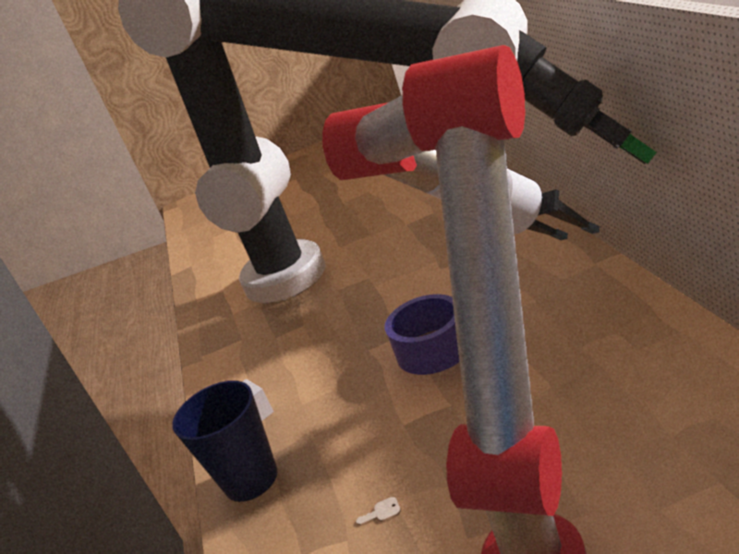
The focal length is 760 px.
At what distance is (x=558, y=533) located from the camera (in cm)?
58.9

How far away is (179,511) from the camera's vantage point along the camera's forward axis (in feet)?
7.147

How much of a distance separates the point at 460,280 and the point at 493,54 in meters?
0.149

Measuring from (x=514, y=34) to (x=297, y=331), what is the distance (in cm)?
47.3

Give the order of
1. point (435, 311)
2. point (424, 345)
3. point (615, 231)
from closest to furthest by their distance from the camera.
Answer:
point (424, 345) → point (435, 311) → point (615, 231)

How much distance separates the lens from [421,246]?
1134mm

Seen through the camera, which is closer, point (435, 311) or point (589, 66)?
point (435, 311)

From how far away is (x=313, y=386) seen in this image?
3.012ft

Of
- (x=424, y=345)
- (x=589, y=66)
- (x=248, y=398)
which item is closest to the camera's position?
(x=248, y=398)

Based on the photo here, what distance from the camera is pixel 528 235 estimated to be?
1060 mm

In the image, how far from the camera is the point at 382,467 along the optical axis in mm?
762

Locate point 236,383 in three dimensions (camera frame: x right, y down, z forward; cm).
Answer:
(-13.9, 11.1, 78.9)

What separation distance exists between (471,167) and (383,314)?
0.523 metres

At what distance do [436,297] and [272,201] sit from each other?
0.319m

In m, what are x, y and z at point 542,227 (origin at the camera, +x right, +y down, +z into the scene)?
(0.185, -0.053, 0.809)

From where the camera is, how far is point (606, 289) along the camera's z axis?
89.7 centimetres

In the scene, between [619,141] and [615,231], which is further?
[615,231]

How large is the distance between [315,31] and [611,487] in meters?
0.618

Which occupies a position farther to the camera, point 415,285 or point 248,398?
point 415,285

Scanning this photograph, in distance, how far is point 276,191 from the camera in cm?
109.2

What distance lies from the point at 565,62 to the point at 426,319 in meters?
0.432

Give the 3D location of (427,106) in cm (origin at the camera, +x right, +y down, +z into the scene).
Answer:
(3.8, -11.2, 49.9)

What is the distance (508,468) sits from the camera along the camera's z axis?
0.512 meters
